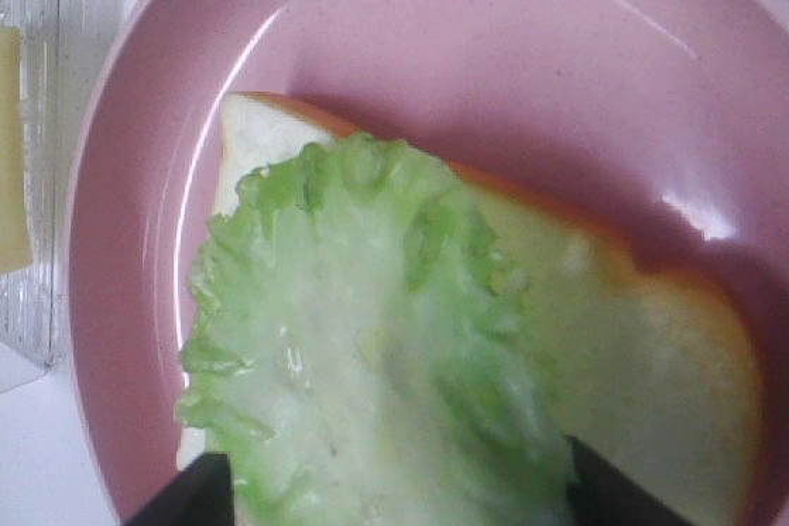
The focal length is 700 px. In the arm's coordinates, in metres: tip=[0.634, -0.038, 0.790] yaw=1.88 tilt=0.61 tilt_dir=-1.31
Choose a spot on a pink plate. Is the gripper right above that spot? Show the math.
Pink plate: at (669, 119)
Where the gripper would land: (382, 488)
Offset right in the image: about 0.029 m
Offset up in the image: about 0.060 m
Image right, in the arm's axes = (cos(yaw), sin(yaw)) = (cos(1.88), sin(1.88)) = (-0.304, 0.953)
Image up, in the arm's axes = (-sin(yaw), cos(yaw)) = (-0.953, -0.304)
Move = offset right * image right + offset up * image up = 0.029 * (-0.304, 0.953) + 0.060 * (-0.953, -0.304) = (-0.066, 0.009) m
Target = tip + move = (0.634, -0.038) + (-0.066, 0.009) = (0.568, -0.029) m
Distance to move = sqrt((-0.066)^2 + 0.009^2) = 0.067 m
Lined up (within 0.02 m)? 0.067 >= 0.02, so no
